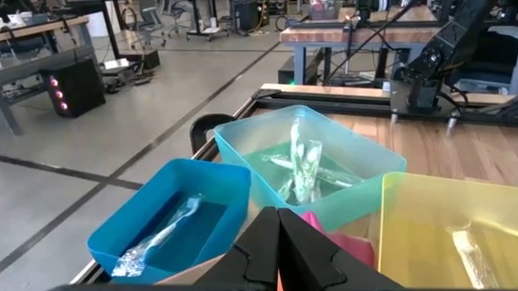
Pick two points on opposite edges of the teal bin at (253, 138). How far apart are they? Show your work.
Actual size ≈ 28.3 cm
Edges: (221, 125), (379, 206)
Size in pixels = √((379 − 221)² + (206 − 125)²) = 178 px
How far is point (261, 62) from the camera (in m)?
4.519
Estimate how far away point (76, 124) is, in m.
3.089
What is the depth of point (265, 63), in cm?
444.5
